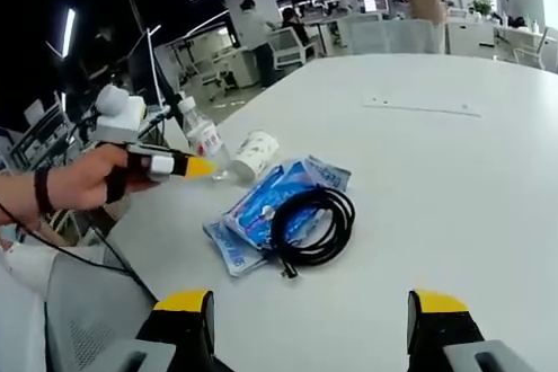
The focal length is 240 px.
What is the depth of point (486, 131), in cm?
36.0
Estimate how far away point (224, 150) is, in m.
0.464
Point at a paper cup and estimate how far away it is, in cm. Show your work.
Position in the image: (254, 155)
Opposite edges: (240, 177), (268, 134)
Apparent size = sqrt((268 - 240)**2 + (177 - 134)**2) = 51 px
True size ~ 9.6 cm
Distance = focal length * true size / apparent size = 240 * 9.6 / 51 = 45.2 cm
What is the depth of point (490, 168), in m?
0.292
